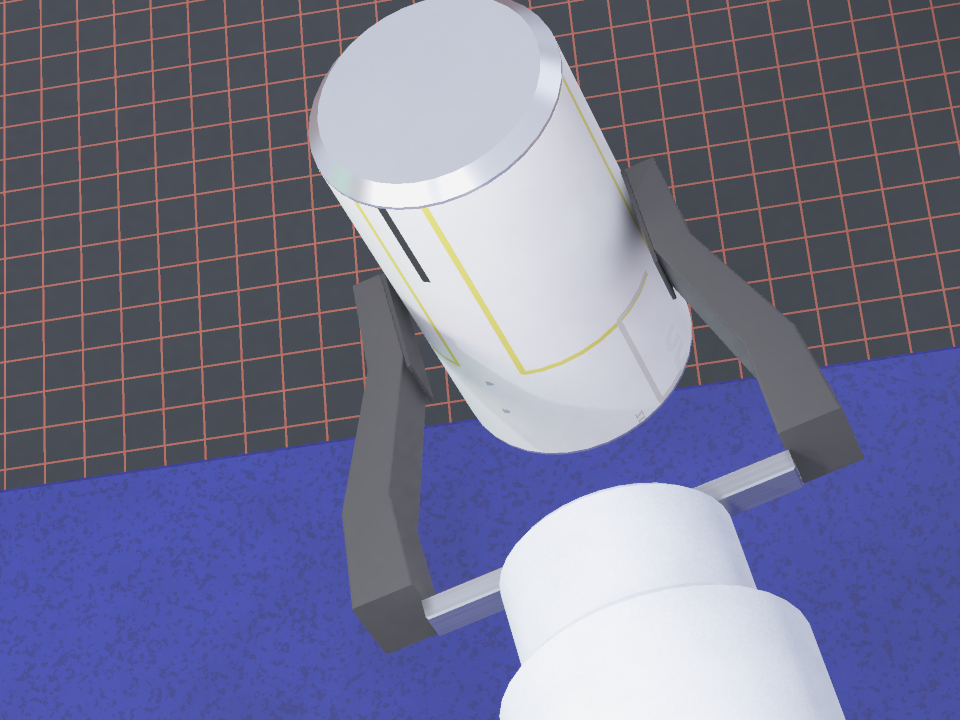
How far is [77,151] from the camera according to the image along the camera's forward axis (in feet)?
6.700

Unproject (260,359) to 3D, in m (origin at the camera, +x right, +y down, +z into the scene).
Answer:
(-0.150, 0.000, 1.935)

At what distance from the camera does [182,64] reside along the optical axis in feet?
6.768

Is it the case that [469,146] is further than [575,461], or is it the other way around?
[575,461]

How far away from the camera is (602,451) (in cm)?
96.2

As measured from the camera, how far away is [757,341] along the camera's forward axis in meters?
0.675

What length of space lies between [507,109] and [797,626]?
143 mm

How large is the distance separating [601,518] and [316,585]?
1.081ft

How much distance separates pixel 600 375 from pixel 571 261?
0.045 m

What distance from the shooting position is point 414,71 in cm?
69.2

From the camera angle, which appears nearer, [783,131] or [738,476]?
[738,476]

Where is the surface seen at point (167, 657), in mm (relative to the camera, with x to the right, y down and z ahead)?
(-105, 100, 953)

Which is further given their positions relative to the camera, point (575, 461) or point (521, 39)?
point (575, 461)

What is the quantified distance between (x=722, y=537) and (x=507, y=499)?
31.7 cm

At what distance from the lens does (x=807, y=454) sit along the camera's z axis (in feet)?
2.185

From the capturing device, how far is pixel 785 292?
1892 mm

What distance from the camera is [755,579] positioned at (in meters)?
0.931
